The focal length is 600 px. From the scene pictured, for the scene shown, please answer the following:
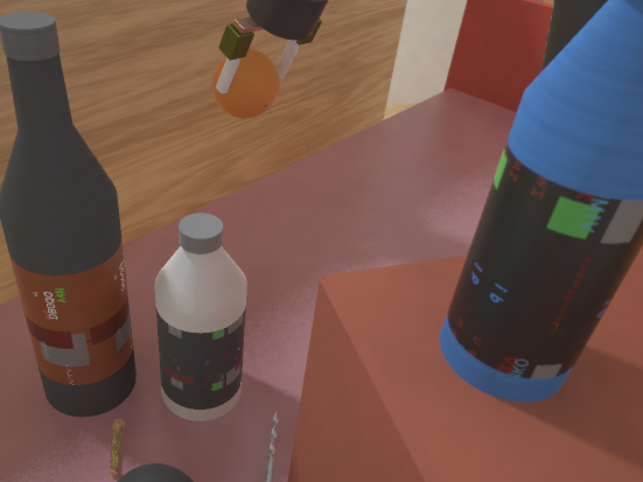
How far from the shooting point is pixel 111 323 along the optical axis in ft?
1.39

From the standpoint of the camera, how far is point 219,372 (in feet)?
1.47

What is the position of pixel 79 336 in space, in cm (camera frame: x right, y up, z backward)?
(-17.2, -6.8, -41.1)

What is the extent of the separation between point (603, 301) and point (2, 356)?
474 millimetres

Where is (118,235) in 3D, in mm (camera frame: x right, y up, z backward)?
(-140, 4, -401)

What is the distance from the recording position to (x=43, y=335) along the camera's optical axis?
410 mm

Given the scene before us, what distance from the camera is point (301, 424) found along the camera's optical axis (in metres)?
0.36

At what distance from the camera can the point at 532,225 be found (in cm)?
21.3

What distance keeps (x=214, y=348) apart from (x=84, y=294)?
0.326ft

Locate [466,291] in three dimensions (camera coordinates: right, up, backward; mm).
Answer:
(59, -21, -251)

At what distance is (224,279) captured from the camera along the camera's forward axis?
41.2 cm

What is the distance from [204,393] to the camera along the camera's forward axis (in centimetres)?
45.6

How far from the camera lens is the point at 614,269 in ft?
0.71

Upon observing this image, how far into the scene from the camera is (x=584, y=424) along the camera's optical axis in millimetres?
253
